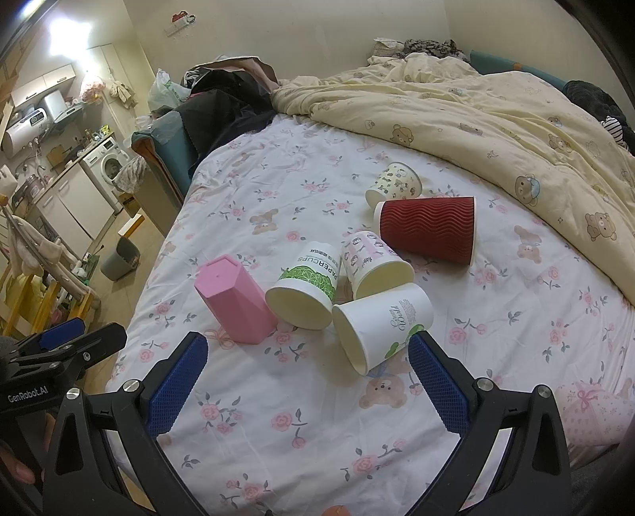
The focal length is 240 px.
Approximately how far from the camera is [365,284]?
0.227 meters

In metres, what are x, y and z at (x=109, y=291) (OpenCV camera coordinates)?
(-1.326, 0.178, 1.237)

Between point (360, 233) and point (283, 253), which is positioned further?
point (283, 253)

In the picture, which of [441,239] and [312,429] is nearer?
[312,429]

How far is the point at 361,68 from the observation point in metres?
0.973

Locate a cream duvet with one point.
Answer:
(476, 106)

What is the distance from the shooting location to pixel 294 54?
1.113 metres

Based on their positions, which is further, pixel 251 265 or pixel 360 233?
pixel 251 265

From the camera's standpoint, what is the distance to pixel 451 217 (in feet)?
0.765

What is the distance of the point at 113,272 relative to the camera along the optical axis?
1199 mm

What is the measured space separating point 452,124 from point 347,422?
53.8 centimetres

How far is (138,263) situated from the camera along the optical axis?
1.309m

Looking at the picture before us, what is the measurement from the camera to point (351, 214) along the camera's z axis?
14.98 inches

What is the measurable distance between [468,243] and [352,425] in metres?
0.220

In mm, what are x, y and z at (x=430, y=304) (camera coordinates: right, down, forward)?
(113, 37, 204)

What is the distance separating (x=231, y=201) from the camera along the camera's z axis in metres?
0.472

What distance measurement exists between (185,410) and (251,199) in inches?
15.19

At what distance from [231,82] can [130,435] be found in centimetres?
127.6
